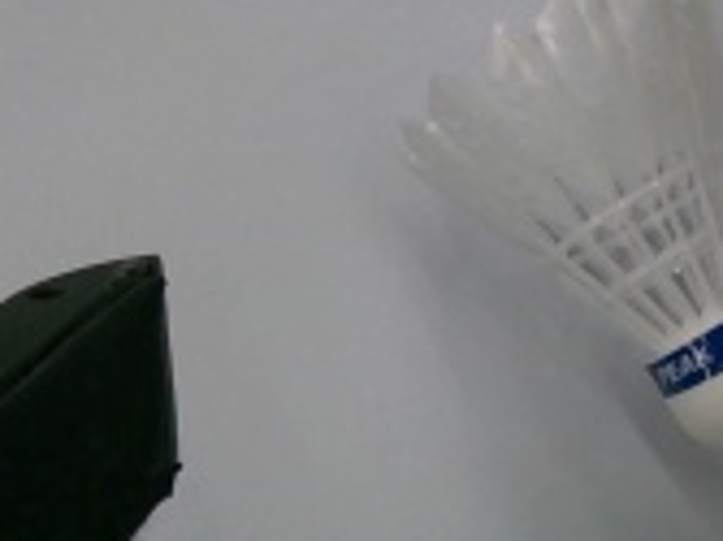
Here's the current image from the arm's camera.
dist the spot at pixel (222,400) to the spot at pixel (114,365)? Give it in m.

roughly 0.122 m

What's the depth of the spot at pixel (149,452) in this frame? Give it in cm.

Around 9.1 cm.

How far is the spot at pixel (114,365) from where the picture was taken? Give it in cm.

About 8.6 cm from the camera.

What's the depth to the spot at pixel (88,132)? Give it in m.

Roughly 0.244 m from the viewpoint.

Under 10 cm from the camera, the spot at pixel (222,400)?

no

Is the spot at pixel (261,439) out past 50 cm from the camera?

no

